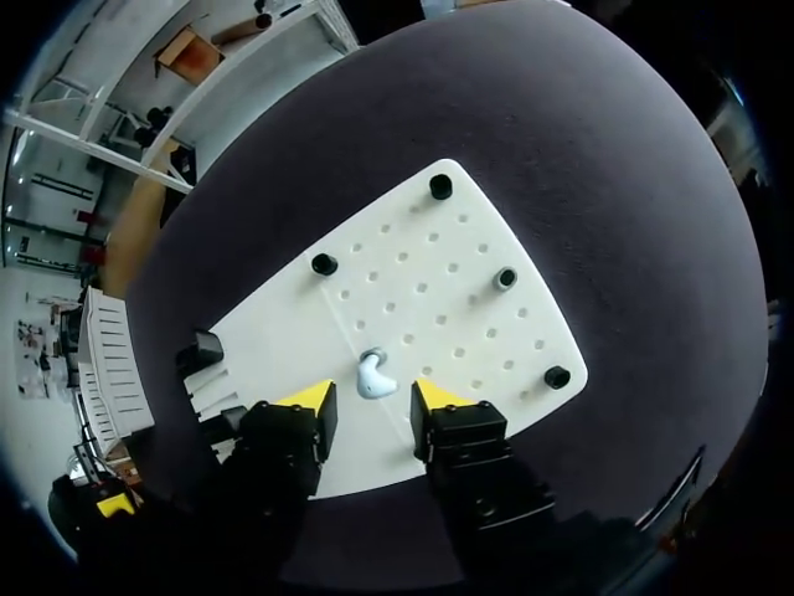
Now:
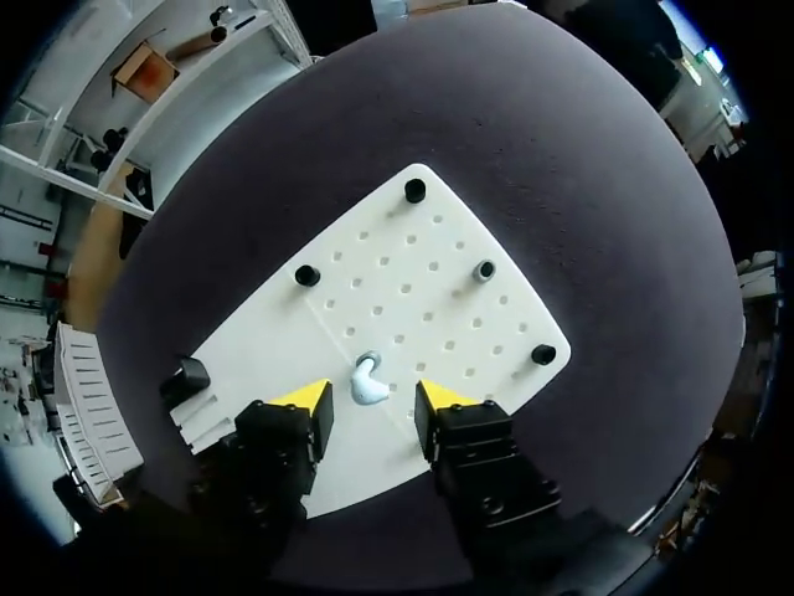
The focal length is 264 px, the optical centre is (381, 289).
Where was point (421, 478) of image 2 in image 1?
[416, 480]
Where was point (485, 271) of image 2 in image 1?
[505, 279]
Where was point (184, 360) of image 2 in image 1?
[200, 334]
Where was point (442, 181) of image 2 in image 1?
[471, 179]
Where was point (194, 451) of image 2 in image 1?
[200, 419]
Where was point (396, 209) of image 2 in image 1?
[420, 204]
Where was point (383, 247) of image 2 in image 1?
[404, 243]
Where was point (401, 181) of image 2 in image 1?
[427, 176]
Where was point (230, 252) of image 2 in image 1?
[255, 235]
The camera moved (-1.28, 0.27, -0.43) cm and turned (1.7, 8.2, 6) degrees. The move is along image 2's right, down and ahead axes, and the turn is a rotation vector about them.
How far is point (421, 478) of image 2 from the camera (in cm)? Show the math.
Same point in image 1: (416, 480)
Lens distortion: too large to triangulate
Depth by eye ≈ 14.0 cm
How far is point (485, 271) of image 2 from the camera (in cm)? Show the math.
Same point in image 1: (505, 279)
Lens distortion: too large to triangulate
Depth by eye ≈ 13.4 cm
